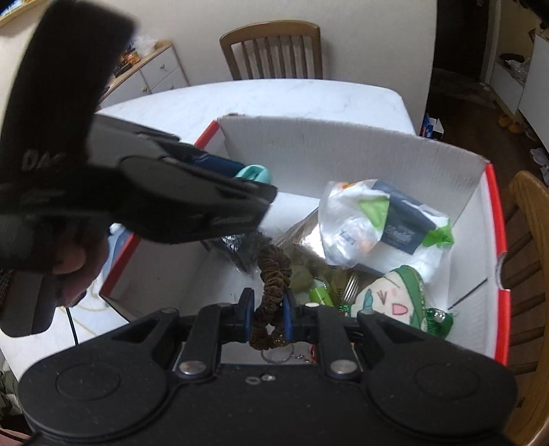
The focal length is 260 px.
Distance from point x=310, y=284 to the brown scrunchie at x=273, y=274, in centimeters? Tell me briefly.

The real-world distance between the brown scrunchie at x=273, y=274 and point x=310, y=284 is approximately 10.2 cm.

What's the depth of the brown scrunchie at x=273, y=274 in this frame, in centimeters? Tell me briefly.

From where the picture was taken, the brown scrunchie at x=273, y=274 is about 14.1 cm away.

How far is point x=176, y=298 from point x=332, y=186, in centimeters? Tell me briefly.

Between point x=176, y=298 and point x=332, y=186, the distance is 19.2 cm.

So how far away from us is point x=332, y=186 in this picture, in centimeters? Tell me briefly.

The camera is separated from point x=332, y=186 by 21.0 cm.

Which would the camera see as farther away: point x=139, y=294 or point x=176, y=298? Tell me briefly.

Of the two, point x=139, y=294 and point x=176, y=298, the farther is point x=176, y=298.

Along the optical axis, what's the offset from point x=278, y=283 to point x=291, y=362, in centimeters? Tell me briefly.

The range offset of point x=291, y=362 beyond point x=278, y=283 is 7.8 cm.

Guess how far point x=310, y=284 is from the lens. I need it in centimeters. Tell me briefly.

Point x=310, y=284 has a depth from the camera of 23.3 cm.

